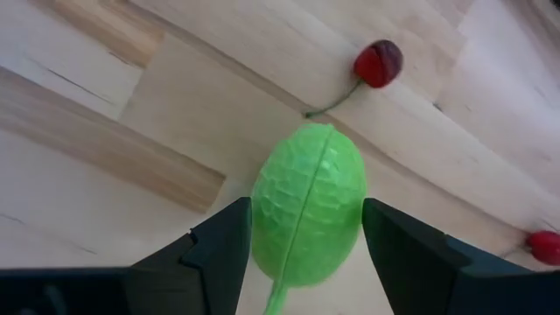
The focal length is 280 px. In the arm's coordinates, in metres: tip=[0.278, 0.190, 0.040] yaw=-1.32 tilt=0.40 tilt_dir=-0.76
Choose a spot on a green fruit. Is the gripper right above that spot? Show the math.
Green fruit: at (308, 217)
Where the gripper would land: (308, 209)
Offset right in the image ≈ -0.002 m
Offset up in the image ≈ 0.000 m
Image right, in the arm's axes = (cos(yaw), sin(yaw)) = (cos(-1.32), sin(-1.32)) = (0.248, -0.969)
Image up, in the arm's axes = (-sin(yaw), cos(yaw)) = (0.969, 0.248)
Move = offset right × image right + offset up × image up = -0.002 × (0.248, -0.969) + 0.000 × (0.969, 0.248) = (0.000, 0.002) m
Goal = tip + move = (0.278, 0.190) + (0.000, 0.002) = (0.278, 0.192) m
Length of the move = √(0.000² + 0.002²) = 0.002 m
Lined up (within 0.02 m)? 0.002 < 0.02, so yes
